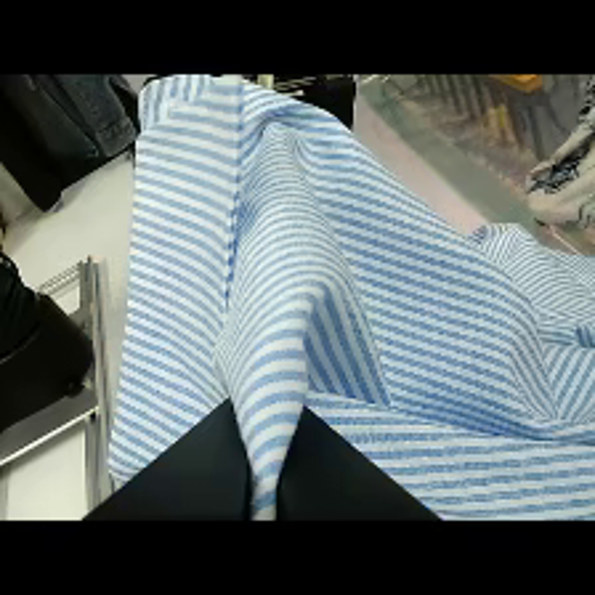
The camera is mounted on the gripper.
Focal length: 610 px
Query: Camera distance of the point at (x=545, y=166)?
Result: Somewhere near 57.7 centimetres.
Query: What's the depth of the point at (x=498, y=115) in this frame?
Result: I'd estimate 67.1 centimetres.
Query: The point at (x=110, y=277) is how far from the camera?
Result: The camera is 80.4 centimetres from the point at (x=110, y=277).
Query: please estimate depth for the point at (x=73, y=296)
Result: About 80.9 centimetres from the camera.
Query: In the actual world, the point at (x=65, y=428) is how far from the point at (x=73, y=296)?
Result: Around 24.2 centimetres, point to point.
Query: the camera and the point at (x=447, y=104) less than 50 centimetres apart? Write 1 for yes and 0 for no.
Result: 0
